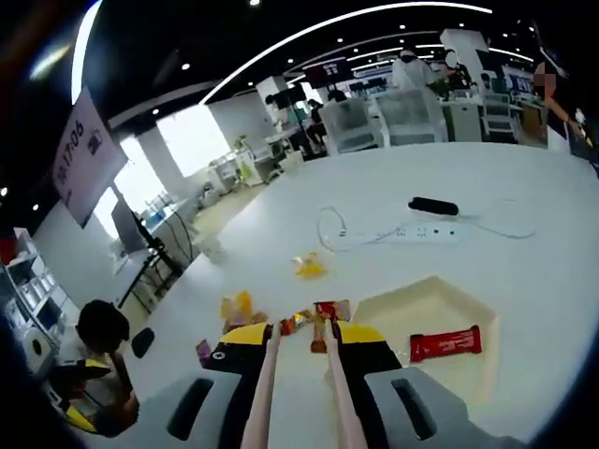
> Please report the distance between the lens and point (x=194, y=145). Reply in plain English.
The distance from the camera to point (x=194, y=145) is 14.0 feet.
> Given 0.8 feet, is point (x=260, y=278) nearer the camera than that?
Nope
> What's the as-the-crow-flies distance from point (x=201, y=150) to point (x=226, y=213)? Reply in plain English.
The vector from point (x=201, y=150) to point (x=226, y=213) has a length of 8.1 feet.
